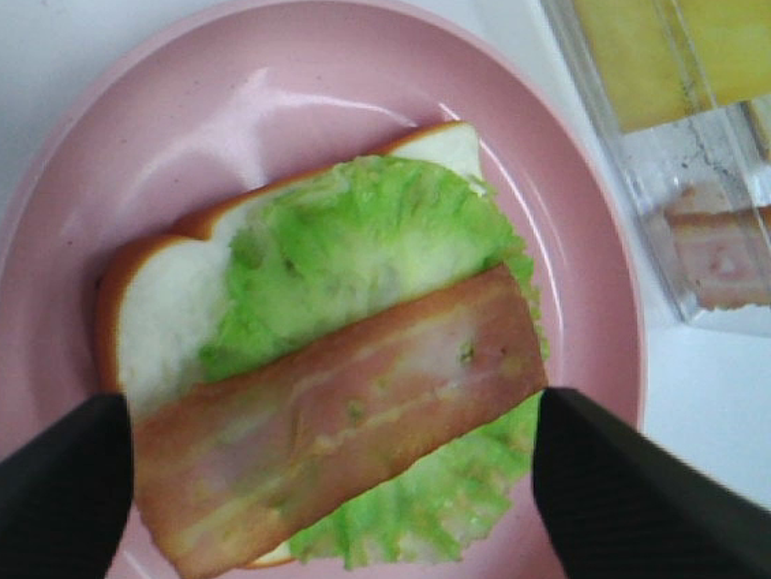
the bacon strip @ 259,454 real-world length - 4.9 in
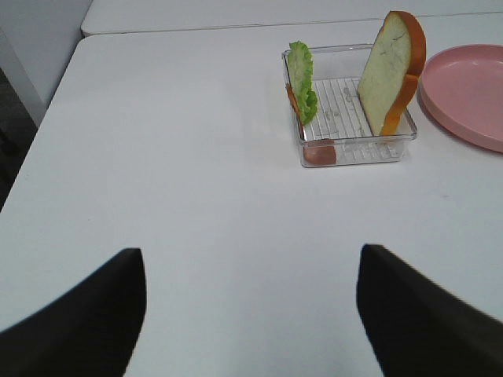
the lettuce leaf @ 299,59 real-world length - 4.1 in
